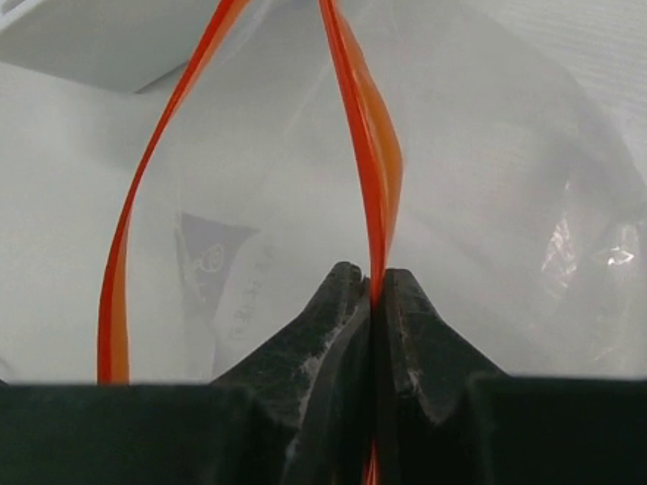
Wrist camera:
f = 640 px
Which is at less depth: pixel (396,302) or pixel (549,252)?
pixel (396,302)

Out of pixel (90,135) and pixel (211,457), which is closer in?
pixel (211,457)

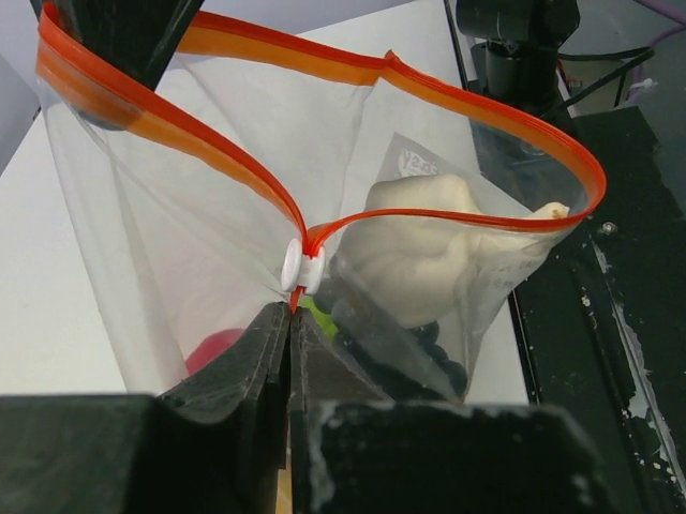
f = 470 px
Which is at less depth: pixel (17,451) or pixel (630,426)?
pixel (17,451)

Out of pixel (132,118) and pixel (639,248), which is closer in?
pixel (132,118)

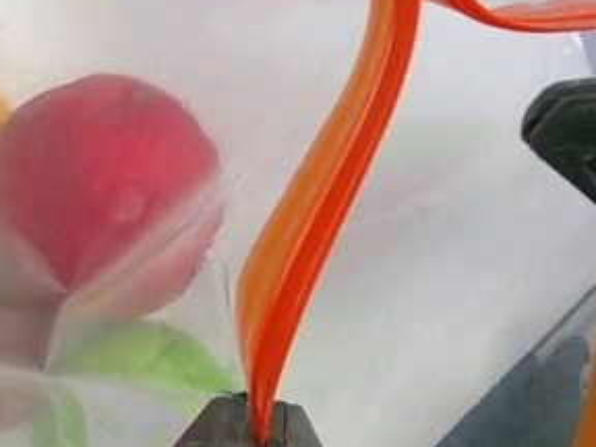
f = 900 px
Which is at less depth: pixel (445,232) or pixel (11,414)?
pixel (11,414)

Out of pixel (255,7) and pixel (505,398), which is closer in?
pixel (255,7)

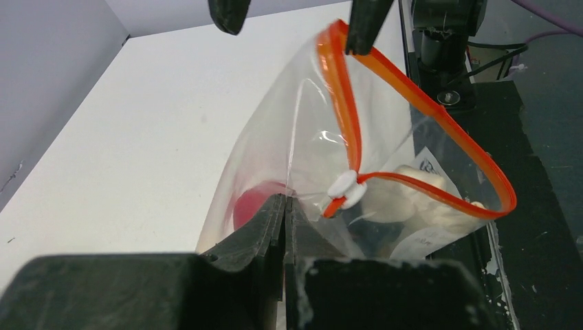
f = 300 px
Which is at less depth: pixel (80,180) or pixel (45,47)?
pixel (80,180)

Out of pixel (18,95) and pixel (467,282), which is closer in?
pixel (467,282)

